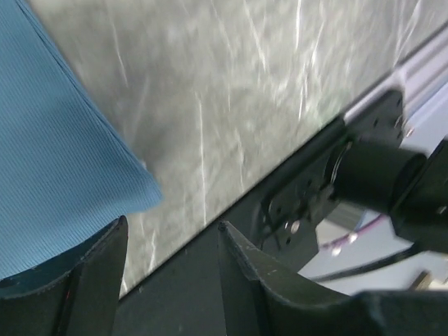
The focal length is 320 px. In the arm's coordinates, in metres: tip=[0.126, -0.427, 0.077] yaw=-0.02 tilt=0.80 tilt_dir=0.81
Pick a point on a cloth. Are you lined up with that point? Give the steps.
Cloth: pixel (28, 170)
Where the gripper would land, going straight down: (119, 190)
Error right in the picture ≈ -0.048 m
Error up in the picture ≈ 0.020 m
Picture right, in the arm's axes = (cos(yaw), sin(yaw)) = (cos(-0.02), sin(-0.02)) = (1.000, -0.020)
Picture up, in the arm's axes = (-sin(yaw), cos(yaw)) = (0.020, 1.000)
Move = error right × picture right + error up × picture up = -0.048 × (1.000, -0.020) + 0.020 × (0.020, 1.000) = (-0.048, 0.021) m
Goal = tip + move = (0.126, -0.427) + (-0.048, 0.021) = (0.078, -0.406) m
Length of the move = √((-0.048)² + 0.021²) = 0.052 m
Lined up (within 0.02 m)? 0.052 ≥ 0.02, so no
